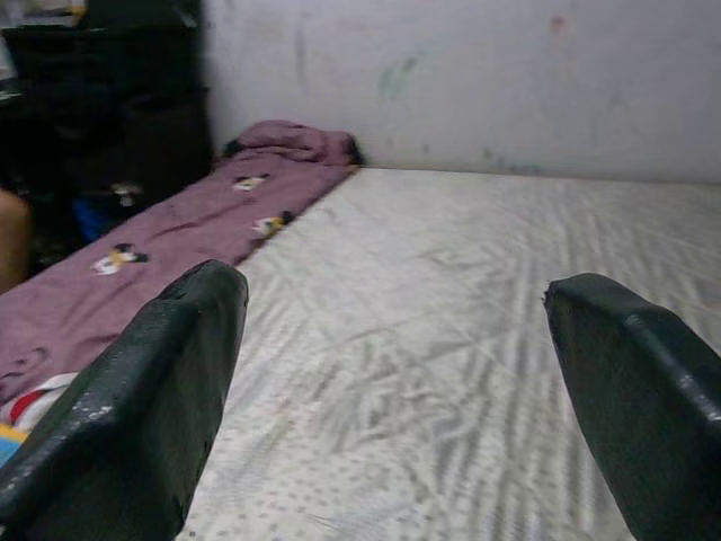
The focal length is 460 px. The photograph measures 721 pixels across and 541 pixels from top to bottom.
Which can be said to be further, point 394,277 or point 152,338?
point 394,277

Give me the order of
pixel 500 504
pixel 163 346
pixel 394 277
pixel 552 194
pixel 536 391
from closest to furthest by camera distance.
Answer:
pixel 163 346
pixel 500 504
pixel 536 391
pixel 394 277
pixel 552 194

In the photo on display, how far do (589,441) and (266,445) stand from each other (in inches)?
20.61

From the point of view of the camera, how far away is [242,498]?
1.628 ft

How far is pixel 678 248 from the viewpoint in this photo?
86.5cm

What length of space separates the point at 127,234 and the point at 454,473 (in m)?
0.934

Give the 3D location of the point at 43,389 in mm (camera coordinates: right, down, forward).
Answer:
(-439, 167, 641)

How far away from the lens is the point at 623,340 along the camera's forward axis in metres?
0.074

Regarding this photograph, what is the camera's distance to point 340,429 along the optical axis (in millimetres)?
565

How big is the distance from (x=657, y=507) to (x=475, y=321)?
0.673 meters

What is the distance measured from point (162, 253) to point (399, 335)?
1.896ft

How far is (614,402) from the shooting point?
0.078m

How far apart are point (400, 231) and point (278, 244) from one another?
0.270 meters

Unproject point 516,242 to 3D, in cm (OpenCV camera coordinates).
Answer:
(31.7, -5.2, 93.1)

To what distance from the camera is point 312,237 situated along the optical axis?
3.408 ft

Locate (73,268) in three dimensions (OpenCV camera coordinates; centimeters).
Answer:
(-60.9, 0.0, 98.2)

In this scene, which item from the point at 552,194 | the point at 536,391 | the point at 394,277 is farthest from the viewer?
the point at 552,194

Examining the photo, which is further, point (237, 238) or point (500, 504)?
point (237, 238)

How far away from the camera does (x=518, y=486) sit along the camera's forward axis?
481 millimetres

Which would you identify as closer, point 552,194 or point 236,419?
point 236,419

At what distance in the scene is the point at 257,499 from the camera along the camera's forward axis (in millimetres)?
493

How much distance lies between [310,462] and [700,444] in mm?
518

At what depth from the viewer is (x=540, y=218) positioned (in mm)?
1019
